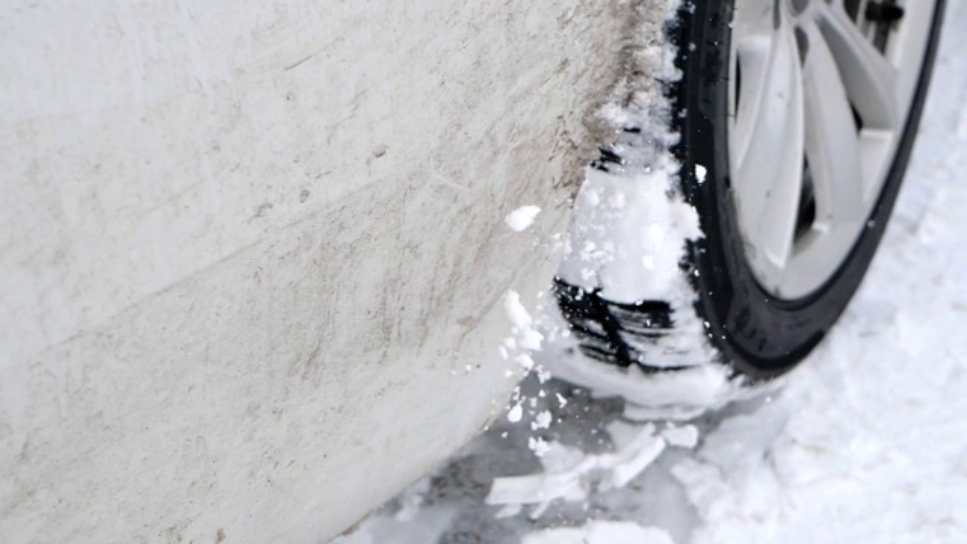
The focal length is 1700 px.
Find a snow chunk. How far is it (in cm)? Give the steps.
Pixel: (577, 470)
Opposite edges: (487, 496), (664, 446)
Span in the image = √((664 - 487)² + (496 - 446)²) = 184 px
Physical span ≈ 14.2 cm
Distance from the camera = focal length × physical span / span in the image = 1700 × 14.2 / 184 = 131.2 cm
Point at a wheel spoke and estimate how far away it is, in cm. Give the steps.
Pixel: (774, 154)
Opposite edges: (768, 260), (786, 24)
Span in the image = √((786 - 768)² + (260 - 24)²) = 237 px
Physical span ≈ 17.5 cm
Distance from the camera = focal length × physical span / span in the image = 1700 × 17.5 / 237 = 125.5 cm
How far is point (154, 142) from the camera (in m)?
0.878
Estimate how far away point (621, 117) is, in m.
1.132
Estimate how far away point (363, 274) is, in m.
1.029
